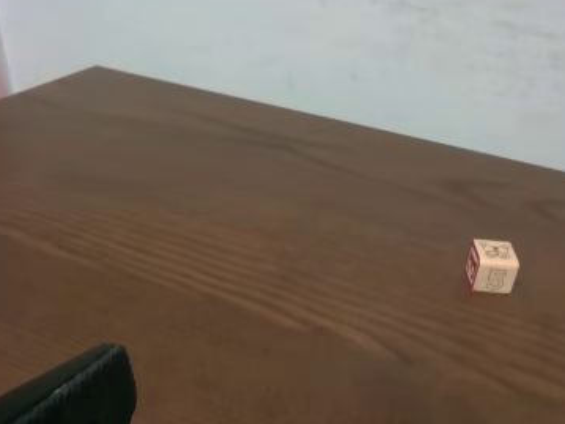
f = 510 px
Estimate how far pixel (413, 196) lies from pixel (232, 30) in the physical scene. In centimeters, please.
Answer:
~36 centimeters
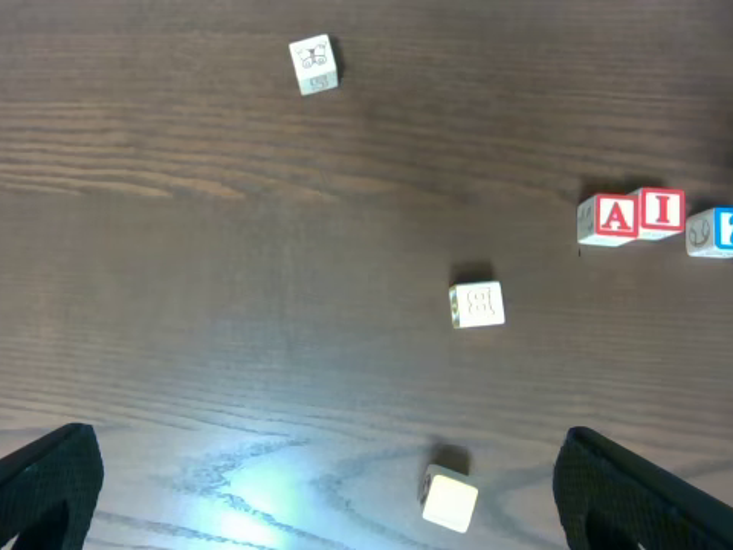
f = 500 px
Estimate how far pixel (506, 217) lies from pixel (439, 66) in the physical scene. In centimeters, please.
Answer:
~13 centimeters
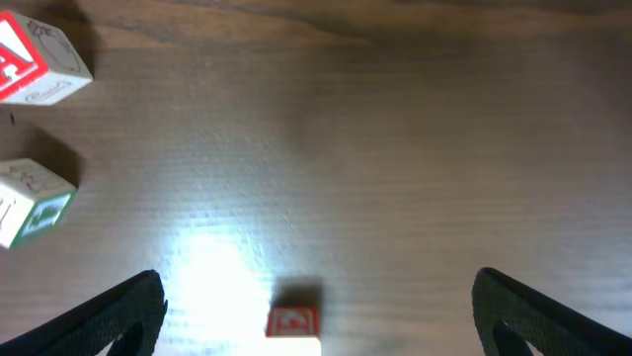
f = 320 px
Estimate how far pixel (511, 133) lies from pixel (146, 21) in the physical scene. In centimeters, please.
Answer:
~21 centimeters
